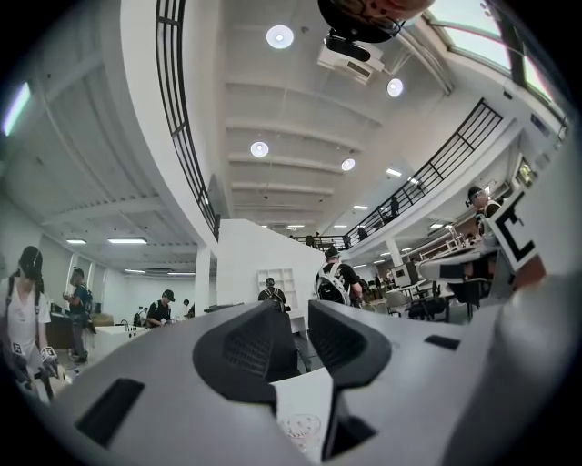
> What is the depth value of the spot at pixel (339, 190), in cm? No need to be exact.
approx. 817 centimeters
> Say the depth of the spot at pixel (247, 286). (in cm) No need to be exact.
approx. 372 centimeters
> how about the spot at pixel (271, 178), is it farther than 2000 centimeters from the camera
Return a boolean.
false
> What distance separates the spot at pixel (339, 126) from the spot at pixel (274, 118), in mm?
approx. 2691 millimeters
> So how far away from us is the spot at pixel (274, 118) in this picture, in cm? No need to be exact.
approx. 419 centimeters
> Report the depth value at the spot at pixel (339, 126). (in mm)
approx. 4701 millimeters
